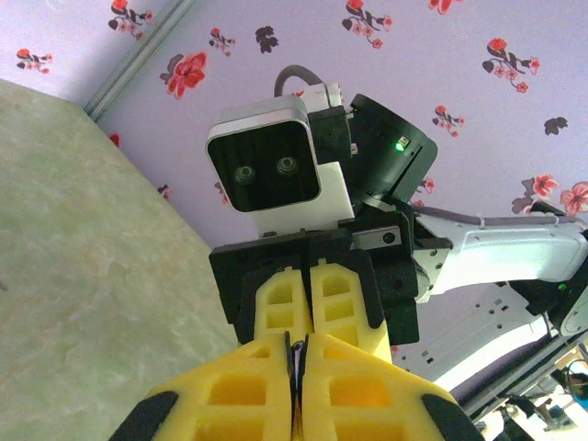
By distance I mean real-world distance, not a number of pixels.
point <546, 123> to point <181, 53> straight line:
77 cm
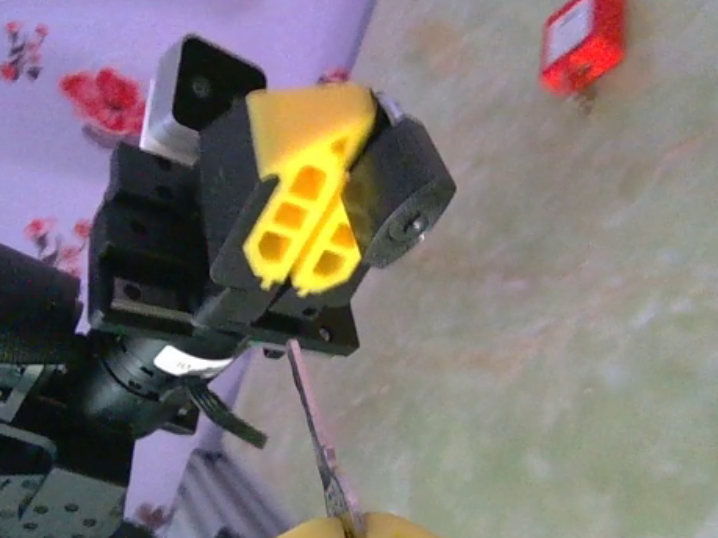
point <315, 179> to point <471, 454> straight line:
18 cm
